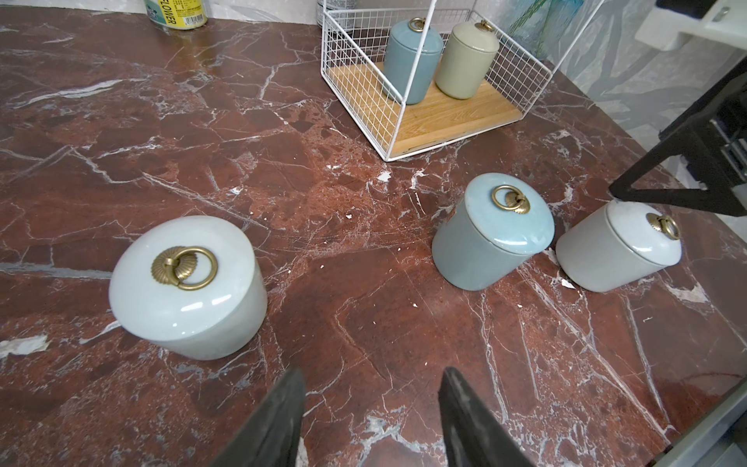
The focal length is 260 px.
- need width of the blue-grey canister at (499, 227)
A: 7 centimeters
B: 16 centimeters
C: 3 centimeters
D: 2 centimeters
- A
- How far do you reckon the off-white canister at (623, 244) is from the off-white lid at (162, 312)?
A: 37 centimeters
B: 59 centimeters
C: 92 centimeters
D: 24 centimeters
- A
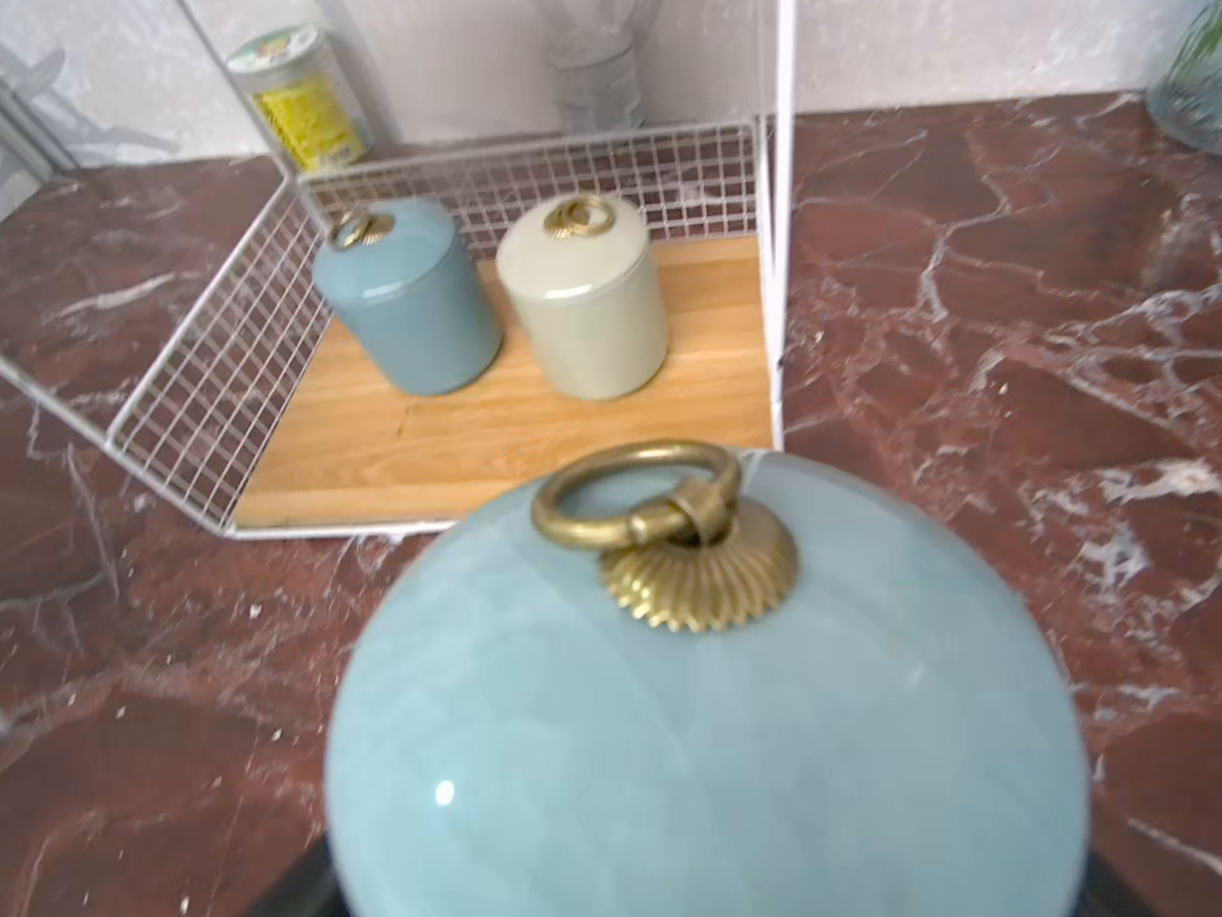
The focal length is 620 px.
- need width of the blue-grey tea canister at (398, 281)
A: 4 centimeters
B: 2 centimeters
C: 3 centimeters
D: 7 centimeters
- D
- How far do you reckon the blue-grey tea canister at (398, 281) is from the off-white canister at (580, 277)?
A: 33 centimeters
B: 62 centimeters
C: 10 centimeters
D: 18 centimeters
- C
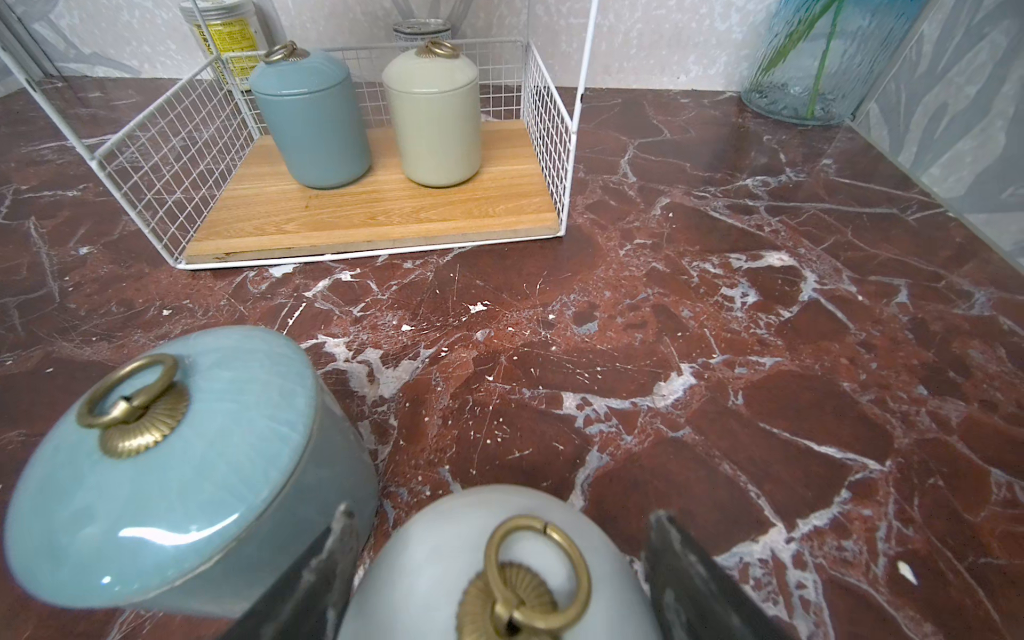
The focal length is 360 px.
- How far do you reckon the off-white lid at (414, 74) is from the blue-grey tea canister at (300, 83)?
A: 6 centimeters
B: 12 centimeters
C: 8 centimeters
D: 18 centimeters
- C
